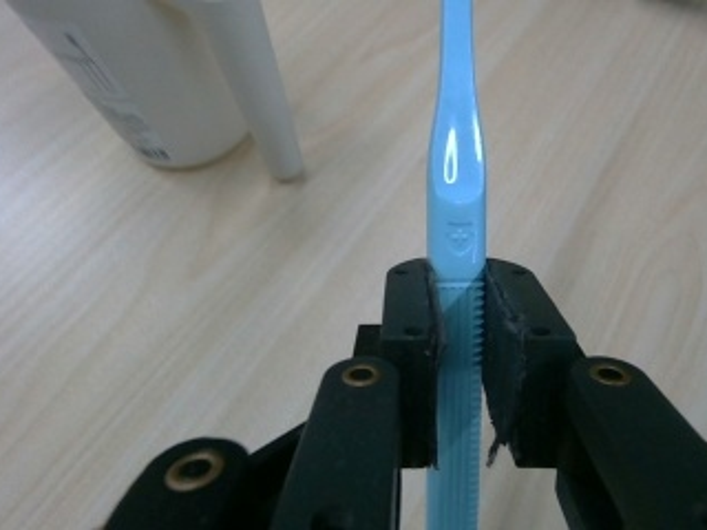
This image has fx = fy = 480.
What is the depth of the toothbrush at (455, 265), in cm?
9.4
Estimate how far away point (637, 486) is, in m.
0.051
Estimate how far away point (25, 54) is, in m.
0.291
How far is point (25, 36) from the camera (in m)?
0.300
